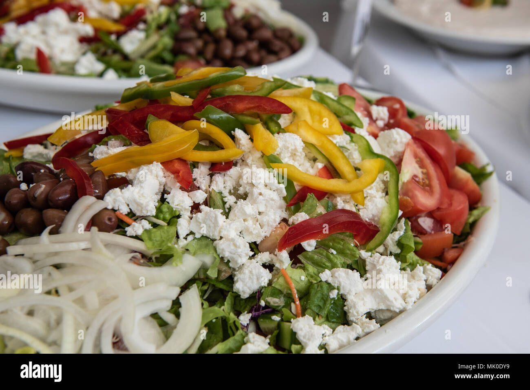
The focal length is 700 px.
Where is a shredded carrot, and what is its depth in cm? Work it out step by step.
Pixel: (292, 292)
Opposite edges: (283, 268), (301, 316)
Size in the image = √((301 - 283)² + (316 - 268)²) = 51 px
Physical size ≈ 3.3 cm
Depth = focal length · physical size / size in the image = 700 · 3.3 / 51 = 45.3 cm
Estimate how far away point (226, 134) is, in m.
0.478
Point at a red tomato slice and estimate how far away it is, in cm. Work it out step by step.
Pixel: (419, 181)
Opposite edges: (415, 141), (422, 213)
Size in the image = √((422 - 415)² + (213 - 141)²) = 72 px
Physical size ≈ 5.4 cm
Depth = focal length · physical size / size in the image = 700 · 5.4 / 72 = 52.5 cm
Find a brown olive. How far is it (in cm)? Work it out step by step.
Pixel: (31, 170)
Opposite edges: (15, 171), (49, 168)
Size in the image = √((49 - 15)² + (171 - 168)²) = 34 px
Physical size ≈ 2.4 cm
Depth = focal length · physical size / size in the image = 700 · 2.4 / 34 = 49.4 cm
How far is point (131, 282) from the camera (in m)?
0.427
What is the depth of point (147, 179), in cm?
44.7
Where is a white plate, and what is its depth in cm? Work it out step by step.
Pixel: (444, 285)
Opposite edges: (29, 133), (474, 274)
Size in the image = √((474 - 29)² + (274 - 133)²) = 467 px
Physical size ≈ 30.2 cm
Depth = focal length · physical size / size in the image = 700 · 30.2 / 467 = 45.3 cm
